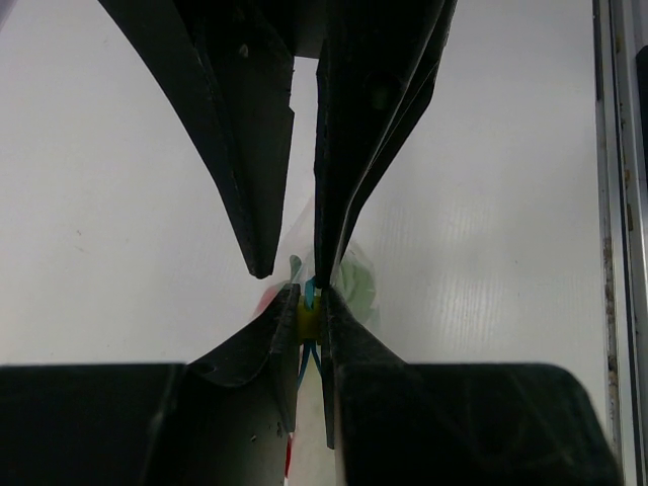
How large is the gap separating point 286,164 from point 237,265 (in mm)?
245

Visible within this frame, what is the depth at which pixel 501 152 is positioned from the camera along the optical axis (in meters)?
0.406

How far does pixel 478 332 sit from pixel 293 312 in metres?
0.283

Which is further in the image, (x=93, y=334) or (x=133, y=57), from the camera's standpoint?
(x=133, y=57)

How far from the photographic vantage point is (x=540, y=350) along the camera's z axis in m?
0.344

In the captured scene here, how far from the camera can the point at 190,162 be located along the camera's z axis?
0.411m

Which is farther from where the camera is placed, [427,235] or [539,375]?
[427,235]

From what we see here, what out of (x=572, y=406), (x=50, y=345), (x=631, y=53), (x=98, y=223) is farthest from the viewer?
(x=631, y=53)

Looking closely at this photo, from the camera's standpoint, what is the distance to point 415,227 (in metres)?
0.383

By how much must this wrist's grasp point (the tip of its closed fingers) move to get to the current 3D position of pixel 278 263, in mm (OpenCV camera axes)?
(-40, -2, 227)

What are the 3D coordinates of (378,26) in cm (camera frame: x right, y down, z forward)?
(0.9, -4.0, 7.1)

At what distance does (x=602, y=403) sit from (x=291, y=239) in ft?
1.002

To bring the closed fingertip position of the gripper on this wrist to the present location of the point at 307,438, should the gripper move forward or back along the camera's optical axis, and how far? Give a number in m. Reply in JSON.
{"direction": "forward", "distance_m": 0.177}

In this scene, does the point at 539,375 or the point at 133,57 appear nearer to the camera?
the point at 539,375

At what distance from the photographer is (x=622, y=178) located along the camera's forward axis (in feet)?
1.295

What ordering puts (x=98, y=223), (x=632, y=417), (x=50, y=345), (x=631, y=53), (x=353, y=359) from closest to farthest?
(x=353, y=359), (x=632, y=417), (x=50, y=345), (x=98, y=223), (x=631, y=53)

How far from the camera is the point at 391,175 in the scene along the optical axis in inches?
15.75

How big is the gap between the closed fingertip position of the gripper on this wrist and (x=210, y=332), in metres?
0.237

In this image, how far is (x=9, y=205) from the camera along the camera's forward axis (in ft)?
1.316

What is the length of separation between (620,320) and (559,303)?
5.6 cm

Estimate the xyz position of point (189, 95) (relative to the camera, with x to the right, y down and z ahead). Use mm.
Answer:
(-32, -36, 93)

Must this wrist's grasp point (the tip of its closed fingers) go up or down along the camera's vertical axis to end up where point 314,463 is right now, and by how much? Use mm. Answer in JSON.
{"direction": "down", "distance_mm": 159}

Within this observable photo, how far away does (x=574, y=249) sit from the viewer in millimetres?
371

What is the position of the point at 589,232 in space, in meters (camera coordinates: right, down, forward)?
(0.252, -0.016, 0.376)

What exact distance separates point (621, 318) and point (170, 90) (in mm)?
412

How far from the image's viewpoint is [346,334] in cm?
9.5

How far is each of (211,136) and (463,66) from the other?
42.4cm
